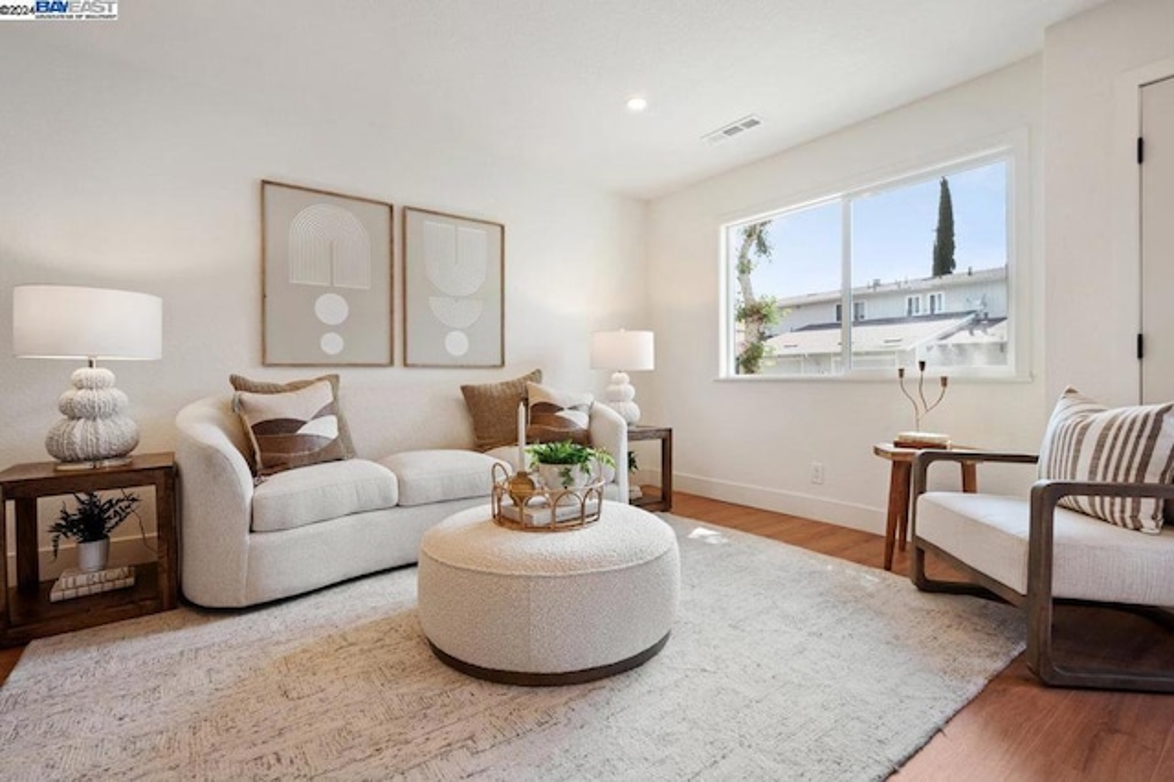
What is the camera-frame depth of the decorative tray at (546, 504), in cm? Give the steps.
Edges: (491, 493), (602, 508)
True size parallel to the image plane ~ 37.7 cm
Size in the image = sqrt((602 - 491)**2 + (508 - 493)**2) = 112 px
Focal length ~ 540 px
Distance = focal length * true size / size in the image = 540 * 37.7 / 112 = 181.8 cm
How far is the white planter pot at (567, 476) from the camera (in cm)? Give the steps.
Edges: (536, 476), (599, 474)
True size parallel to the image plane ~ 20.9 cm
Size in the image = sqrt((599 - 536)**2 + (476 - 474)**2) = 63 px
Distance = focal length * true size / size in the image = 540 * 20.9 / 63 = 179.1 cm
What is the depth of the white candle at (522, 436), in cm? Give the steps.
Edges: (522, 401), (522, 472)
True size parallel to the image plane ~ 24.5 cm
Size in the image = 472 - 401 = 71 px
Distance = focal length * true size / size in the image = 540 * 24.5 / 71 = 186.3 cm
